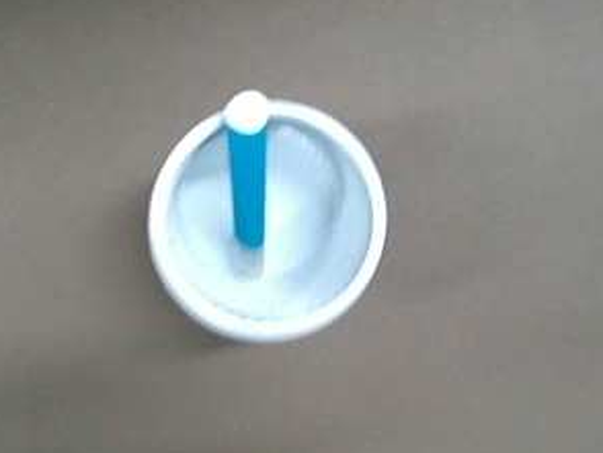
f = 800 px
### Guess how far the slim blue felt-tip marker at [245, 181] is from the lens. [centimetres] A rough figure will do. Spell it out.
thirty-one centimetres

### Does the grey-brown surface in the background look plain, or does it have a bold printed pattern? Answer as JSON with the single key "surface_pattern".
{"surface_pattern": "plain"}

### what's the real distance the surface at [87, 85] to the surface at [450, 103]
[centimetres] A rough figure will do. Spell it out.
eighteen centimetres

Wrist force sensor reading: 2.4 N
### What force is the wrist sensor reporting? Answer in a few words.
2.4 N

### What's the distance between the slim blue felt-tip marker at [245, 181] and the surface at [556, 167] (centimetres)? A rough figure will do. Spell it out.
nineteen centimetres

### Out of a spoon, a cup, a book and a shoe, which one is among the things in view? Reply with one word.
Cup

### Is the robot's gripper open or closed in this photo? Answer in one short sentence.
No gripper is visible in the photo, so it can't be told.

